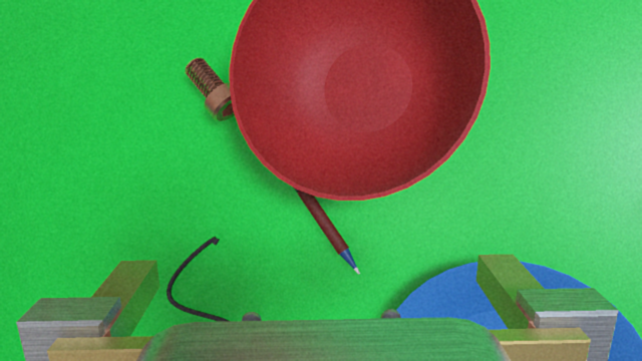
What horizontal-and-vertical displacement aligns the gripper with the bowl near (358, 89)? (Unit: inches) -> 1.3 inches to the right and 1.4 inches up in the gripper frame.
sideways offset the pen near (327, 227) vs gripper
(Unit: inches) -> From here, 0.4 inches to the right.
Across and up/down, how far is the bolt near (211, 89) from where the TCP is pointing? (Unit: inches) -> Roughly 3.2 inches to the left and 1.4 inches up.
How far is the surface at (562, 279) laterally from where the fingertips are? (Unit: inches) -> Best guess: 6.1 inches to the right.
